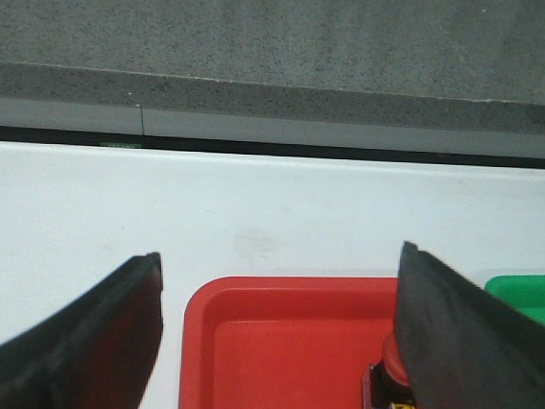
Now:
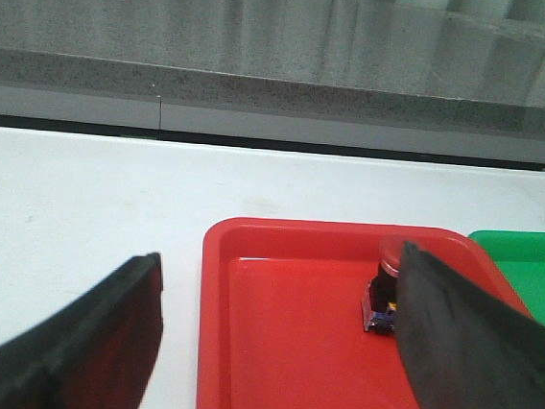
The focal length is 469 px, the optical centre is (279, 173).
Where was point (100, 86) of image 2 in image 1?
[69, 96]
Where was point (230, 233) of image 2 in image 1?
[217, 298]
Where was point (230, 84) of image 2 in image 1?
[220, 90]
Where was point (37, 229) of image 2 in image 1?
[3, 291]
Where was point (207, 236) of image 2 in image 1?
[190, 304]
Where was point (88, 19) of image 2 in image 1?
out of view
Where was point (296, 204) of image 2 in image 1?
[295, 236]
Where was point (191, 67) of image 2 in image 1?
[173, 72]
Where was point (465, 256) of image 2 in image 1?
hidden
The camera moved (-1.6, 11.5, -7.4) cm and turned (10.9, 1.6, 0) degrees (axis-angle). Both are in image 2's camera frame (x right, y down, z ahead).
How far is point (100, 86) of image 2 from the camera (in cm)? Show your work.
Same point in image 1: (69, 96)
Lens distortion: small
Without the rotation = (69, 96) rotated by (-10.9, -1.6, 0) degrees = (56, 186)
Parallax in y = 186 - 86 = 100 px
Pixels from centre = 186 - 173 = 13 px
Depth = (focal length · move down - pixels from centre · move ahead) / parallax = (469 · 11.5 - 13 · (-7.4)) / 100 = (5393.5 - (-96.2)) / 100 = 5489.7 / 100 = 54.9 cm
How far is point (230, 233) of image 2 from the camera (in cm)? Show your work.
Same point in image 1: (217, 298)
Lens distortion: small
Without the rotation = (217, 298) rotated by (-10.9, -1.6, 0) degrees = (199, 401)
Parallax in y = 401 - 233 = 168 px
Pixels from centre = 401 - 173 = 228 px
Depth = (focal length · move down - pixels from centre · move ahead) / parallax = (469 · 11.5 - 228 · (-7.4)) / 168 = (5393.5 - (-1687.2)) / 168 = 7080.7 / 168 = 42.1 cm
